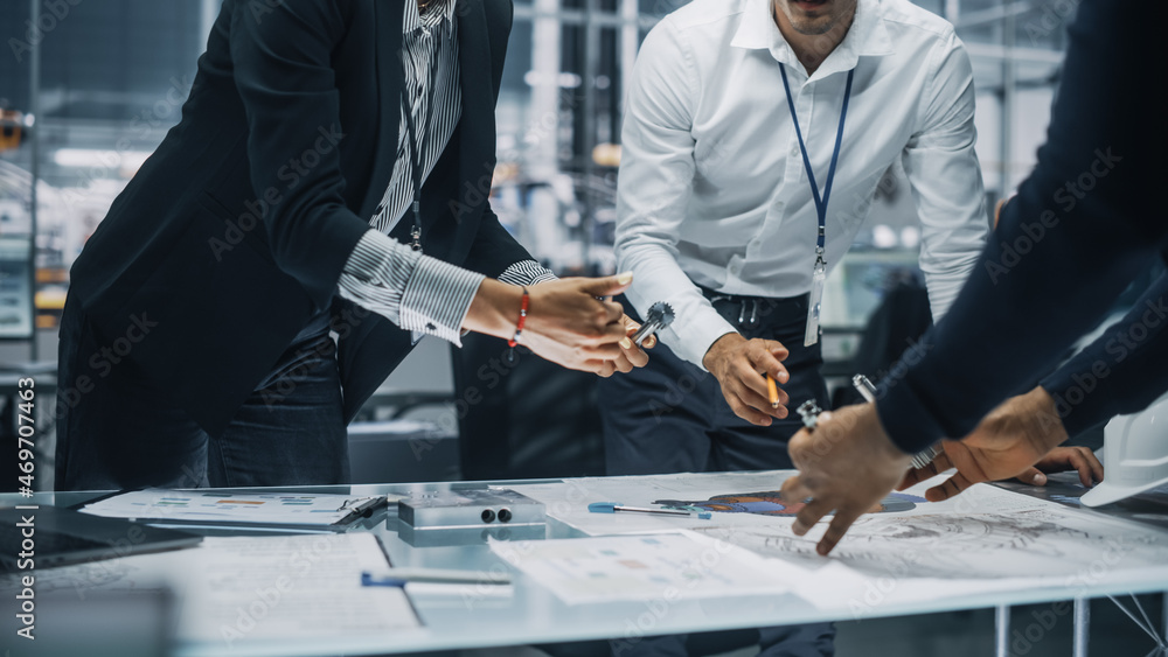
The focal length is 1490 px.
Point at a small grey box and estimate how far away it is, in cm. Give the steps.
Location: (470, 509)
Opposite edges: (397, 509), (542, 509)
Apparent size = 542 - 397 = 145 px
Physical size ≈ 15.3 cm
Distance = focal length × physical size / apparent size = 1490 × 15.3 / 145 = 157.2 cm
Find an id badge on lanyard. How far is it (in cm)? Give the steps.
Location: (819, 208)
Opposite edges: (814, 343), (852, 70)
Apparent size = √((852 - 814)² + (343 - 70)²) = 276 px
Physical size ≈ 40.3 cm
Distance = focal length × physical size / apparent size = 1490 × 40.3 / 276 = 217.6 cm
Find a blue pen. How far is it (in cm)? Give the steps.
Location: (432, 577)
Opposite edges: (361, 578), (509, 577)
Apparent size = √((509 - 361)² + (578 - 577)²) = 148 px
Physical size ≈ 13.3 cm
Distance = focal length × physical size / apparent size = 1490 × 13.3 / 148 = 133.9 cm
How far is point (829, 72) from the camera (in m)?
2.162
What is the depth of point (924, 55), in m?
2.183
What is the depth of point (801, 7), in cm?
207.6
